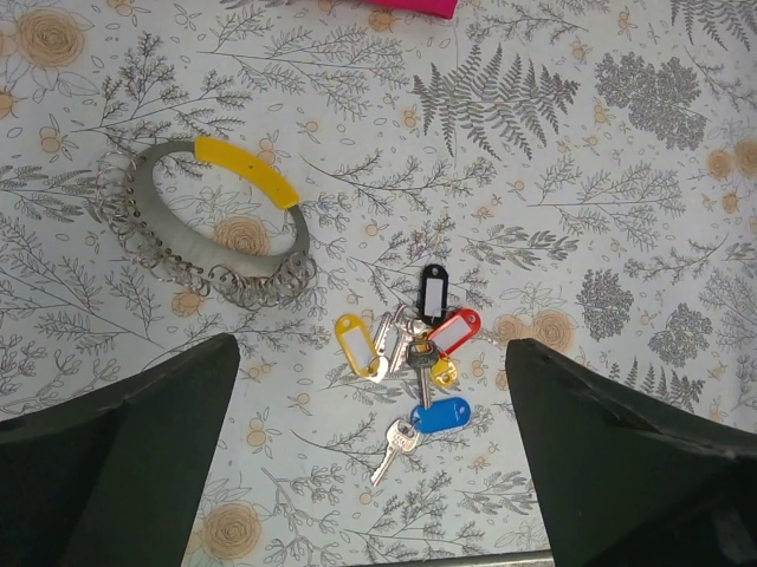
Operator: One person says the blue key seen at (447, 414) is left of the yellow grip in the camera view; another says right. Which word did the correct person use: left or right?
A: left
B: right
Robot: B
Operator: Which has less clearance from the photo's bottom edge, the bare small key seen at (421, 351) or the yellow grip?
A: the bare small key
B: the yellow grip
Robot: A
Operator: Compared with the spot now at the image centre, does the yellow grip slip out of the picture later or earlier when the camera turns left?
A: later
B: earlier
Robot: A
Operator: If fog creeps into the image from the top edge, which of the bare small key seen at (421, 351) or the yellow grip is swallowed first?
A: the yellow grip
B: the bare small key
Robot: A
